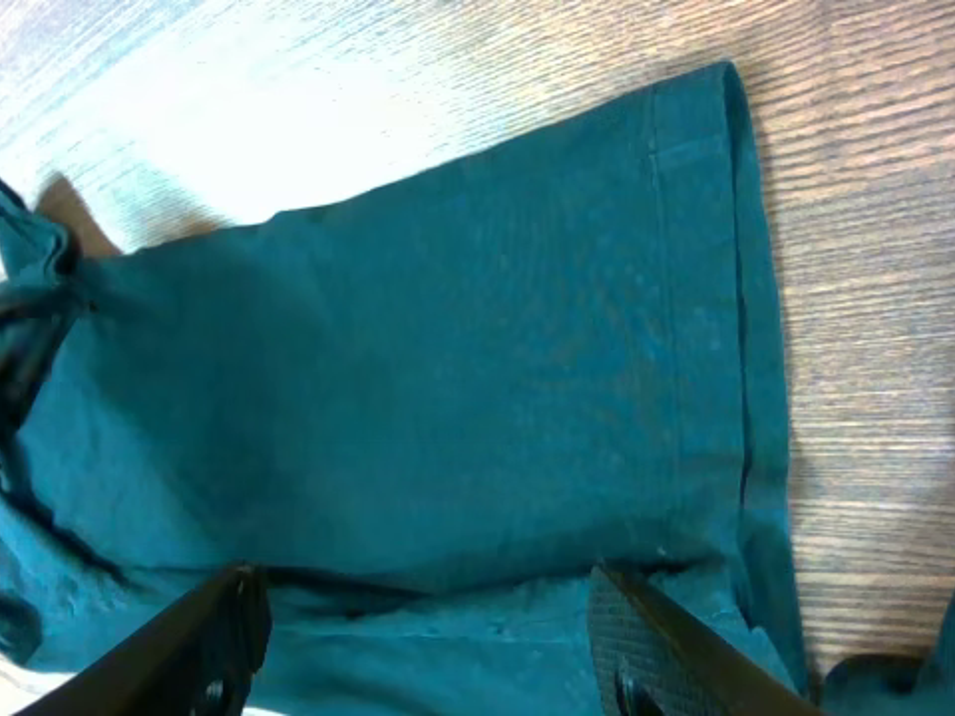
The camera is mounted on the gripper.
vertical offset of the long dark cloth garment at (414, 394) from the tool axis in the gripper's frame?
Shift 5.8 cm down.
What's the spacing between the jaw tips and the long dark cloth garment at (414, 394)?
About 18.2 cm straight-line.
